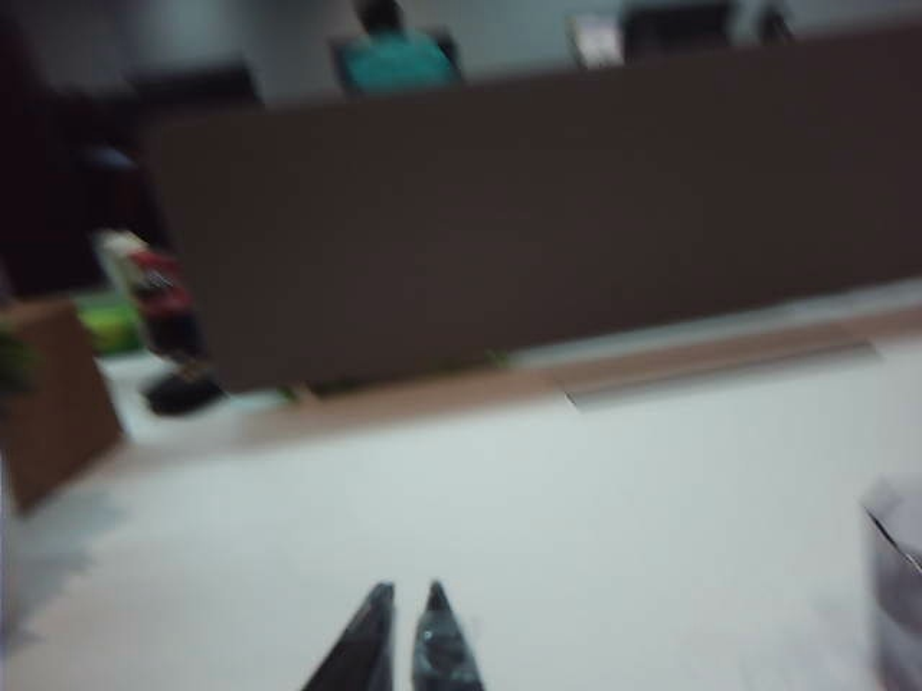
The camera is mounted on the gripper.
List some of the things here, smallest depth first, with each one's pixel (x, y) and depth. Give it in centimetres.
1. brown cardboard box: [52, 432]; 68.2 cm
2. dark brown partition panel: [409, 232]; 78.2 cm
3. green object: [113, 326]; 99.3 cm

